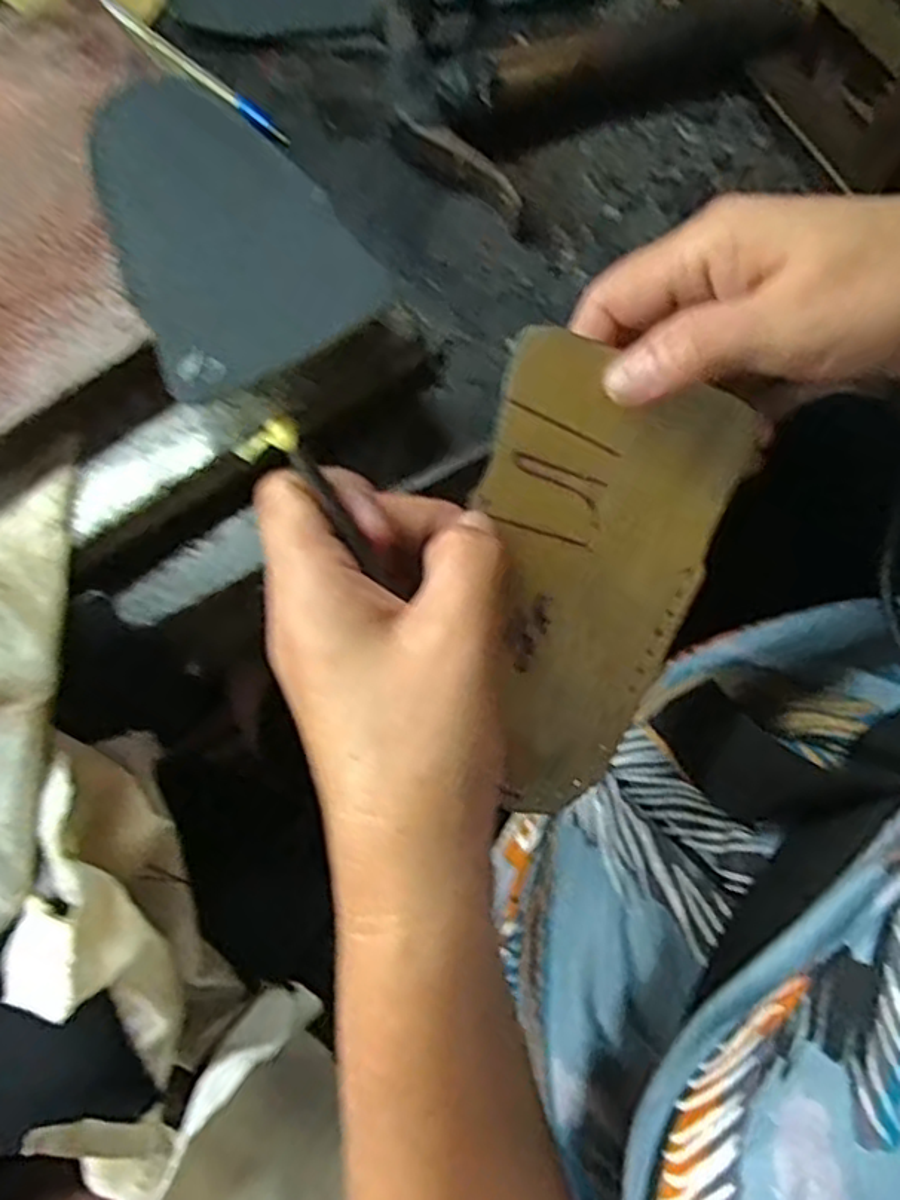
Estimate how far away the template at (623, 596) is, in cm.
26.7
